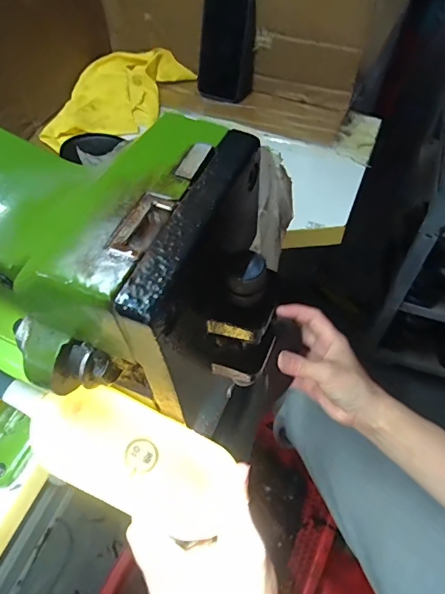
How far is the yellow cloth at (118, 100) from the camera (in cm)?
76.2
